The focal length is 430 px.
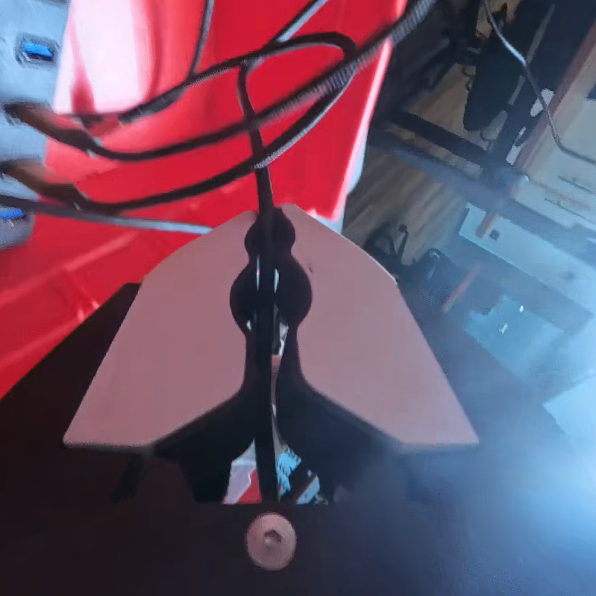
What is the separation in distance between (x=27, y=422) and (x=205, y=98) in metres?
0.23

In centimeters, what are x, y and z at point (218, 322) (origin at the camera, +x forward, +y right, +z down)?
(8.6, -1.6, 0.4)

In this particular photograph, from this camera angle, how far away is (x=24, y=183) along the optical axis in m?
0.15

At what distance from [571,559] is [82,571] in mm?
57

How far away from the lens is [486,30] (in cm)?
225.9

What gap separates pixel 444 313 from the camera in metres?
0.09

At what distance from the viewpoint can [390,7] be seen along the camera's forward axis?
16.5 cm

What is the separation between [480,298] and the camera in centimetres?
366.8

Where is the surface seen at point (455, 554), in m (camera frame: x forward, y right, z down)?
(0.054, 0.017, 0.028)

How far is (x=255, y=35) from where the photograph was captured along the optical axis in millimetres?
208

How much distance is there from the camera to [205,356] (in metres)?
0.08

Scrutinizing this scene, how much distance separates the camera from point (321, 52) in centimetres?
19.1

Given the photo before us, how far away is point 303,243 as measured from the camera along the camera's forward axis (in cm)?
10.8

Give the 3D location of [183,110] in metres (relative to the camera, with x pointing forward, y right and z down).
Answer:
(0.239, -0.070, -0.113)
